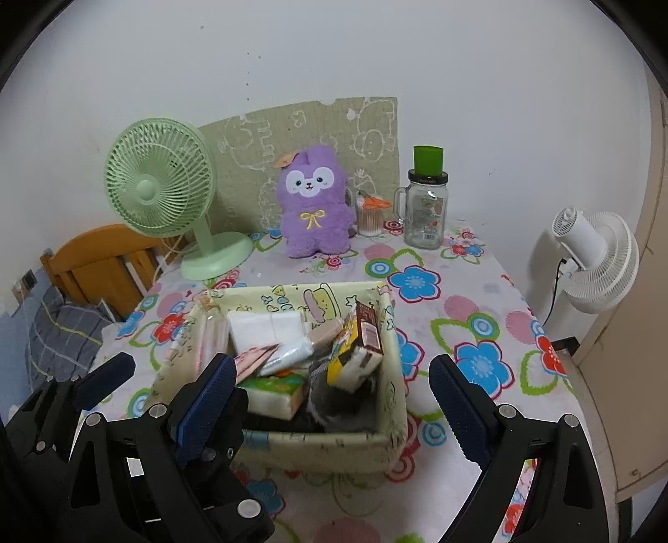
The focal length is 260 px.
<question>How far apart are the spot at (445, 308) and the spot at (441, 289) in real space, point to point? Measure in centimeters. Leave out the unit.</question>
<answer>4.5</answer>
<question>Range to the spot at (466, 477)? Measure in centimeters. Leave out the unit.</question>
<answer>16.2</answer>
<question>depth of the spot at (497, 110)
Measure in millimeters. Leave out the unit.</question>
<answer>387</answer>
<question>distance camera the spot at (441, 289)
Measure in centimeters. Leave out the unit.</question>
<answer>37.0</answer>
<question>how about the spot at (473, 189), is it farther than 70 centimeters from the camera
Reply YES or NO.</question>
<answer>NO</answer>
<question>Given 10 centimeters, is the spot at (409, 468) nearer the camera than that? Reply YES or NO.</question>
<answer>NO</answer>
